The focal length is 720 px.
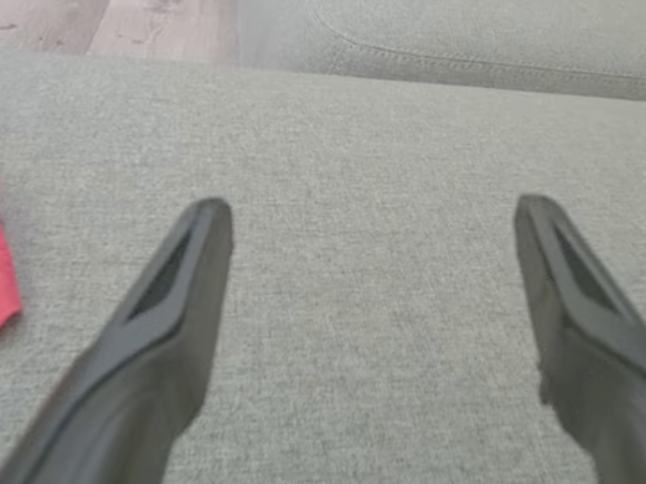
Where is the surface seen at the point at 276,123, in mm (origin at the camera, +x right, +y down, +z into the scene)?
(-22, -57, 342)

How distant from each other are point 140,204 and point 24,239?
0.042 m

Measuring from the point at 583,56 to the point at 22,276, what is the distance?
0.542 m

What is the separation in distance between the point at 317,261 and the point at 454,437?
0.079 metres

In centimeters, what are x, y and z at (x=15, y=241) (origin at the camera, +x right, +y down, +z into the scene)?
(-10.1, -0.1, 24.4)

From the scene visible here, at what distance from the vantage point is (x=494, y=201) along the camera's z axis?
301 millimetres

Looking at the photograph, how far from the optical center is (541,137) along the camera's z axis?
1.211 feet

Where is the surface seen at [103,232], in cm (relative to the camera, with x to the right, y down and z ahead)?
(-7.5, -0.4, 25.3)

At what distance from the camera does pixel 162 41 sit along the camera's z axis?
4.410 ft

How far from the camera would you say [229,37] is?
1.413 meters

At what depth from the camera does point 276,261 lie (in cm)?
25.1

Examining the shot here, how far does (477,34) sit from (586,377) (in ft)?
1.886

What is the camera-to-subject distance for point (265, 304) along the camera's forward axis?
0.767 feet

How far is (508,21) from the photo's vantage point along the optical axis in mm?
632

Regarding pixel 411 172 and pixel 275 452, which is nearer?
pixel 275 452

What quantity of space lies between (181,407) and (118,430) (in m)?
0.014

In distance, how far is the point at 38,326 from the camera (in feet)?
0.709

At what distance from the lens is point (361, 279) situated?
0.821 feet
